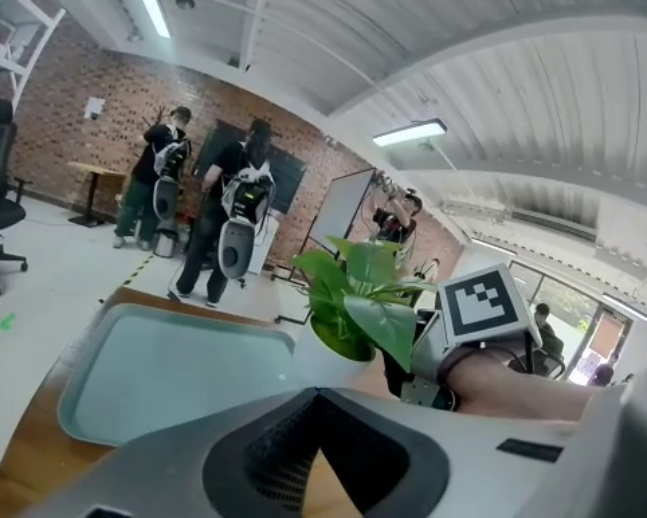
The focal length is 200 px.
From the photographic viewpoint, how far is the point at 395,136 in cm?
243.5

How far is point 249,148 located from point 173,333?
1475 mm

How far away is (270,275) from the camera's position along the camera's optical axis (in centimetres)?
313.8

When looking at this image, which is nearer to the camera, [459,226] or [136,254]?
[136,254]

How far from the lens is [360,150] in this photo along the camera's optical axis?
3502 millimetres

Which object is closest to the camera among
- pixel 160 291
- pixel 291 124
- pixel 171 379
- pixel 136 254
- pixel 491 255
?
pixel 171 379

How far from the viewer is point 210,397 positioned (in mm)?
201

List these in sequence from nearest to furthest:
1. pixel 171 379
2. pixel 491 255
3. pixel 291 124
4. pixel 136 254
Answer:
pixel 171 379, pixel 136 254, pixel 291 124, pixel 491 255

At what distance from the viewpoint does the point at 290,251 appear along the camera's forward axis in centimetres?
348.5

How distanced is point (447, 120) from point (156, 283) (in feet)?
12.292

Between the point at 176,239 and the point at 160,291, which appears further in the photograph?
the point at 176,239

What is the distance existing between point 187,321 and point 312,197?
330.2 centimetres

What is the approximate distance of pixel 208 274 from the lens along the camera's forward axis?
7.218 feet

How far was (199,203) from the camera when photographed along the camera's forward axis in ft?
7.743

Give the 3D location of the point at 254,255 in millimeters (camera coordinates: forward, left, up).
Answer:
(2827, 990, 59)

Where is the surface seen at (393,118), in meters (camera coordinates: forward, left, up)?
(2.706, -1.049, 2.131)

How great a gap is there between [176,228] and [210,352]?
8.699 feet

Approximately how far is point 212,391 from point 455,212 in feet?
17.606

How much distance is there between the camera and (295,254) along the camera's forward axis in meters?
3.542

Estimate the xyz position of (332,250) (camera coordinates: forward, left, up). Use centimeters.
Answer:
(199.9, -8.6, 8.8)

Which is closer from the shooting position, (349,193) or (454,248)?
(349,193)

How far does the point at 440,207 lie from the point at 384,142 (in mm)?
2766

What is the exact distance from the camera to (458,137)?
7.714ft
